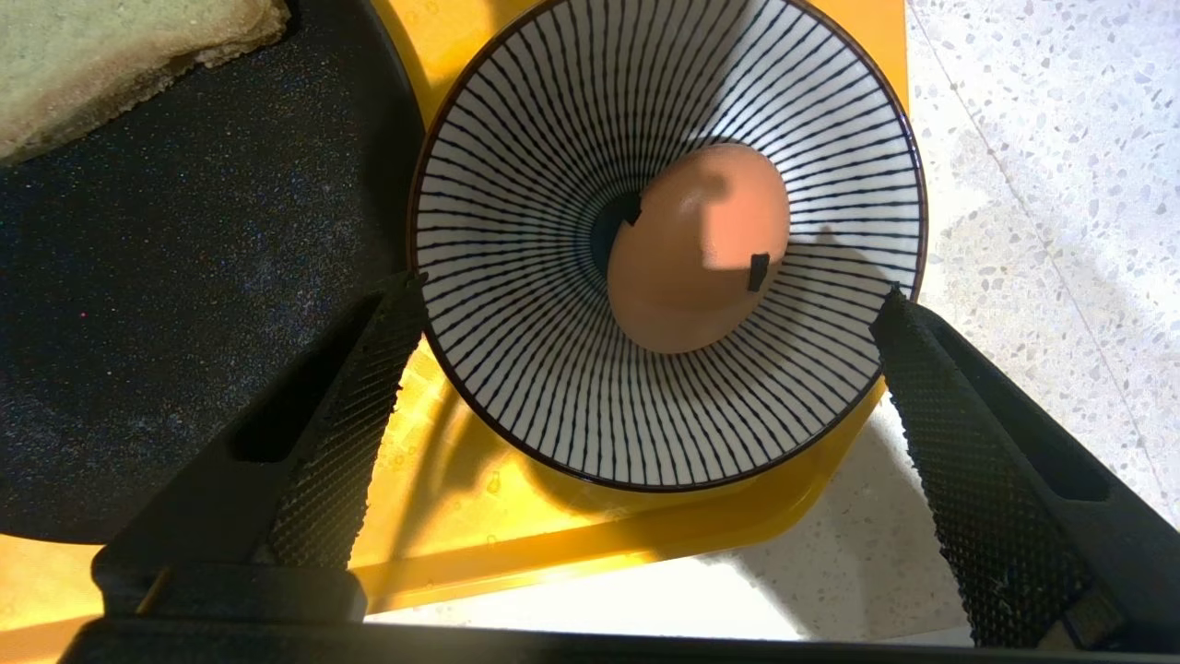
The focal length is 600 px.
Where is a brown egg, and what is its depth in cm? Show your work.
Position in the image: (697, 243)
Edges: (636, 344), (763, 155)
Size in the image = √((763 − 636)² + (344 − 155)²) = 228 px
Physical size ≈ 5.8 cm
Distance from the camera = focal length × physical size ÷ size in the image = 600 × 5.8 ÷ 228 = 15.3 cm
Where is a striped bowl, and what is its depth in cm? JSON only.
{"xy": [516, 278], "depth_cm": 15.9}
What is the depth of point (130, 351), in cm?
17.9
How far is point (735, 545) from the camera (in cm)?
20.5
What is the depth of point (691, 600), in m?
0.226
